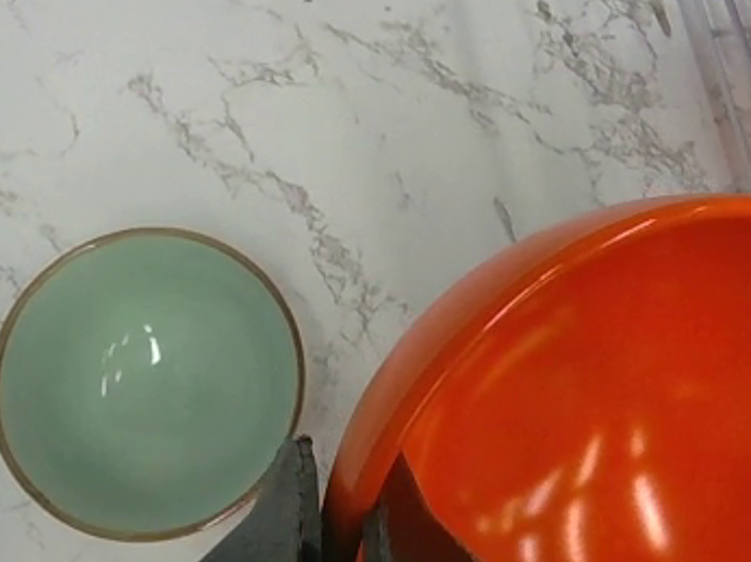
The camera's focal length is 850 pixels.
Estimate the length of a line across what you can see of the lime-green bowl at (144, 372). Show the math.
True size ~ 12.0 cm
Edges: (57, 517), (231, 247)
Apparent size = sqrt((231 - 57)**2 + (517 - 247)**2) = 321 px
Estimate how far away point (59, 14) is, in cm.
42.3
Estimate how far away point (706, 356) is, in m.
0.167
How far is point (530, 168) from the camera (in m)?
0.403
